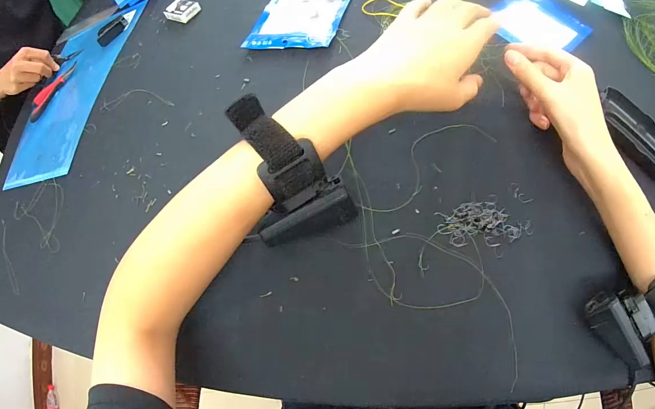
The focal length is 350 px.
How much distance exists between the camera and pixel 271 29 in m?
0.36

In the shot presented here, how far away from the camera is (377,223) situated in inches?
10.13

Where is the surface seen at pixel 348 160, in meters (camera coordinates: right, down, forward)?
(0.017, -0.036, 0.280)

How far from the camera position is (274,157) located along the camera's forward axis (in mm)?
195

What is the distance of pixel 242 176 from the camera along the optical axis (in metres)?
0.19

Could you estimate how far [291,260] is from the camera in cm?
26.0

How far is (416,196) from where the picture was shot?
26.1 cm

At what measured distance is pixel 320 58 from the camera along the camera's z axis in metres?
0.33

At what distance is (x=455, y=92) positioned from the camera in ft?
0.75

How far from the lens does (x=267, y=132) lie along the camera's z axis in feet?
0.65

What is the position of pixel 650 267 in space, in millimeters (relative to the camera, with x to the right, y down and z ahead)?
(224, 36, 162)

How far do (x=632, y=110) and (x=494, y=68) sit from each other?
0.15 meters

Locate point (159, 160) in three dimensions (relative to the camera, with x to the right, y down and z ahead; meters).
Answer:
(-0.172, -0.048, 0.325)
